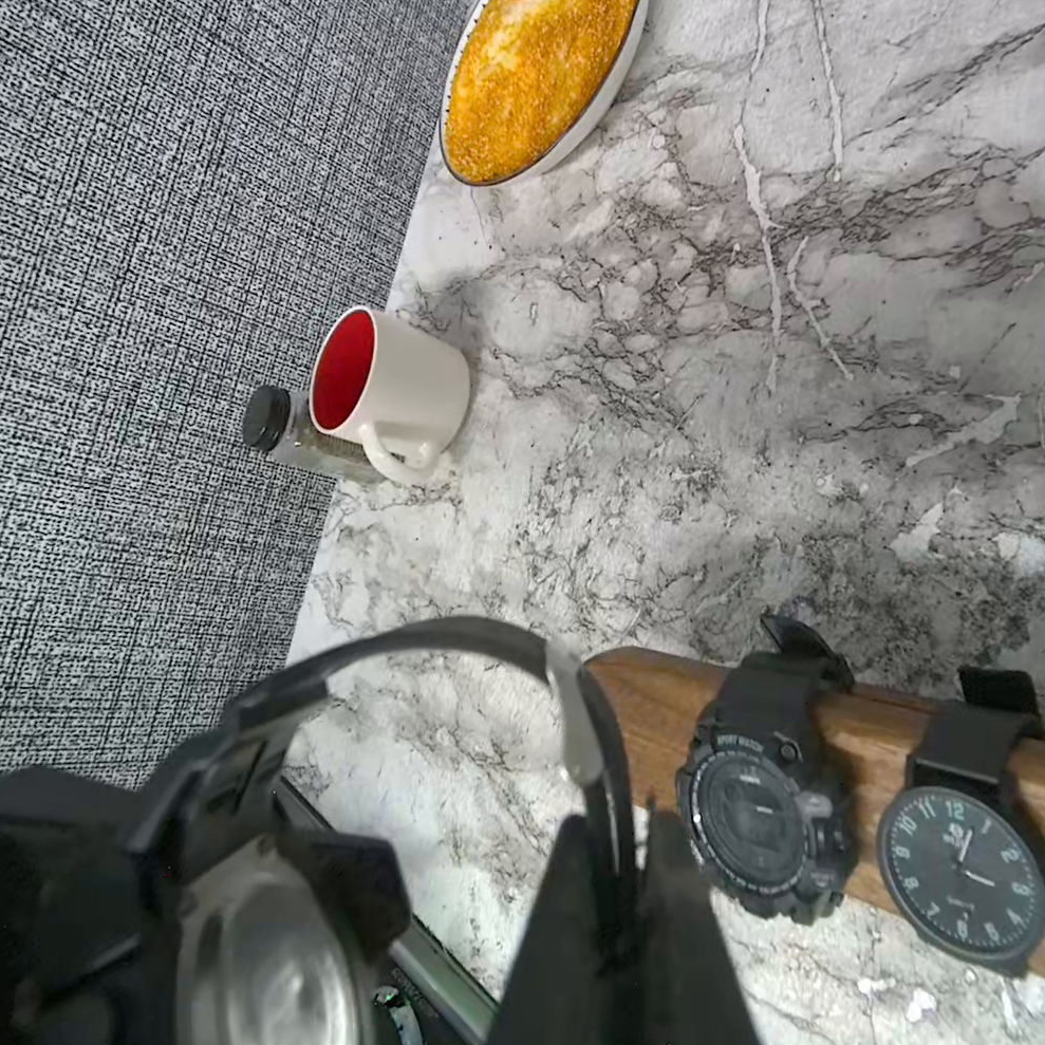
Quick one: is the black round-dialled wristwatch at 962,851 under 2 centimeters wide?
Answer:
no
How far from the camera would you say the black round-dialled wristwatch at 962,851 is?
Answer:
approximately 17.9 centimeters
